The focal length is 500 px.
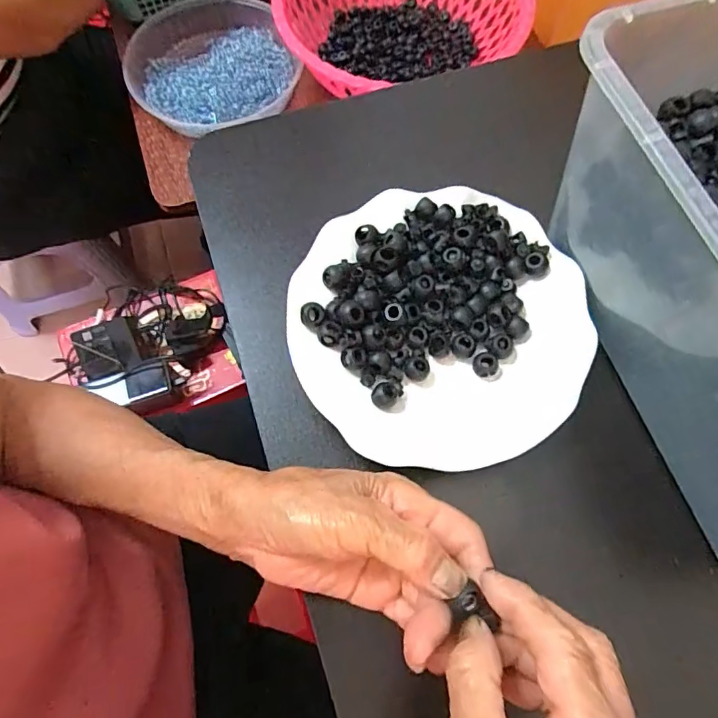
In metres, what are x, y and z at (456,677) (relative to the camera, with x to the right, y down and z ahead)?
(0.038, 0.125, 0.197)

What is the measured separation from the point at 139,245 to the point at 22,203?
10.84 inches

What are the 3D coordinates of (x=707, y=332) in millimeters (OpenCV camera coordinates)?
(209, -16, 301)

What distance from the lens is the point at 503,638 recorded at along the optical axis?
224 mm

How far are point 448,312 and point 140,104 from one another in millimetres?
570

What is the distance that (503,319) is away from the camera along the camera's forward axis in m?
0.314

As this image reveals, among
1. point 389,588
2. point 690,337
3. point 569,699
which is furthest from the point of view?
point 690,337

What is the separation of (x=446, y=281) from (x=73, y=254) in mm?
1030

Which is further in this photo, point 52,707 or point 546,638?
point 52,707

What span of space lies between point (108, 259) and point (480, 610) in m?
1.125

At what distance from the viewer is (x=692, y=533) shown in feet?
1.019

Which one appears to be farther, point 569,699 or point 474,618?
point 474,618

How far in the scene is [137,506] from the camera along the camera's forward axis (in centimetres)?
29.5

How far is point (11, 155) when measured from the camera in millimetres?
786

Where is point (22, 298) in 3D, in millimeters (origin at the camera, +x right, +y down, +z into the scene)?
(-734, -133, 1099)

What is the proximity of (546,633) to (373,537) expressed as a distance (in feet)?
0.251

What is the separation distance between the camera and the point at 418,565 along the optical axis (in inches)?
8.61

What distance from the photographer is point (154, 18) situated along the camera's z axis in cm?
73.1

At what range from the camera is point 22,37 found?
22.60 inches

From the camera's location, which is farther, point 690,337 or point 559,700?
point 690,337

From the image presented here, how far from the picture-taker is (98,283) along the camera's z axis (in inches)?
44.96

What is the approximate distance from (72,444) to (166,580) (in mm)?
136

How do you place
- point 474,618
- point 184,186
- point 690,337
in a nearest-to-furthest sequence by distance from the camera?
1. point 474,618
2. point 690,337
3. point 184,186
